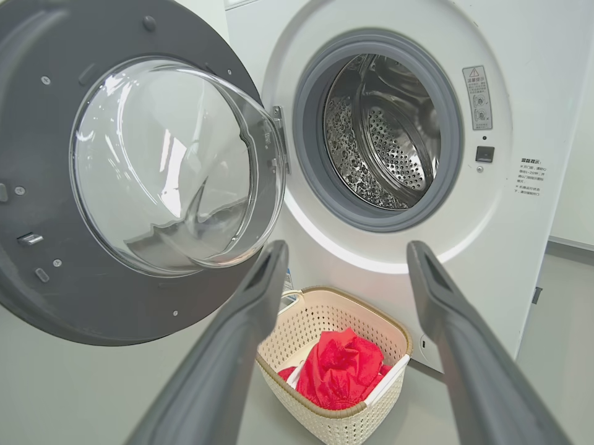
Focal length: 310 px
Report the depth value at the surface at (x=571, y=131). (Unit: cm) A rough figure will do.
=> 29 centimetres
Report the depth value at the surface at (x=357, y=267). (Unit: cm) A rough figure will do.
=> 57 centimetres
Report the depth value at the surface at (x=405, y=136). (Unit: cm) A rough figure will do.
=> 44 centimetres
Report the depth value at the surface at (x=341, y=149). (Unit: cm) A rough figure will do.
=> 53 centimetres
